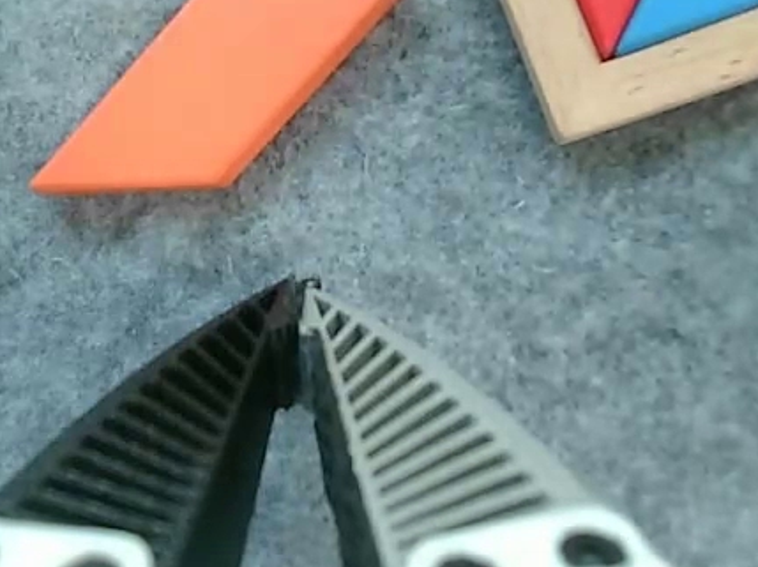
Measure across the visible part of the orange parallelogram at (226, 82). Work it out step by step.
Actual size ≈ 2.6 cm
Endpoints: (165, 26), (278, 130)
Size in the image = √((278 − 165)² + (130 − 26)²) = 154 px
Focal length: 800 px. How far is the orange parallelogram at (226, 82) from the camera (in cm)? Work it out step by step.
Depth = focal length × actual size / size in the image = 800 × 2.6 / 154 = 13.5 cm
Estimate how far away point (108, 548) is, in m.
0.07
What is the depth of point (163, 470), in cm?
8.9
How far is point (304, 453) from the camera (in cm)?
13.2
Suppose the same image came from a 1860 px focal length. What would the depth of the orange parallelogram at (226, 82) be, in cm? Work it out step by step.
Depth = focal length × actual size / size in the image = 1860 × 2.6 / 154 = 31.4 cm
